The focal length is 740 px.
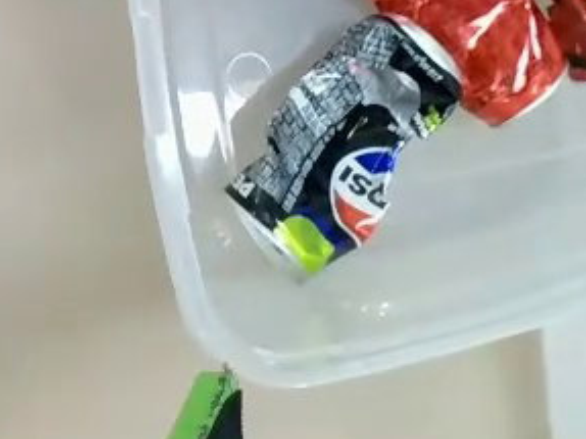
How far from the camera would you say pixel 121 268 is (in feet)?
1.336

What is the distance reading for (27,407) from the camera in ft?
1.290

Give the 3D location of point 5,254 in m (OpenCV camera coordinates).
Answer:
(-0.158, 0.019, 0.385)

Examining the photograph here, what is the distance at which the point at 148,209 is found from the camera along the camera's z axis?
1.346 feet

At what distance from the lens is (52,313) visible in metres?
0.396

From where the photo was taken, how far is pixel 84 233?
0.400 m

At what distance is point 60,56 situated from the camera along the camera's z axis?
388mm

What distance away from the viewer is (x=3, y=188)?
383mm

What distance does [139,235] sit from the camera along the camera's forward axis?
41.0 cm

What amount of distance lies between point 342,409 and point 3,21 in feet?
1.006

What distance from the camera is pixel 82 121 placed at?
1.295 ft

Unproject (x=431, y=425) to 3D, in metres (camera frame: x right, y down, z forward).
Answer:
(0.092, 0.140, 0.482)

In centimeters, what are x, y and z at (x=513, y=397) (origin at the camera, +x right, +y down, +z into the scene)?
(15.5, 12.8, 50.3)
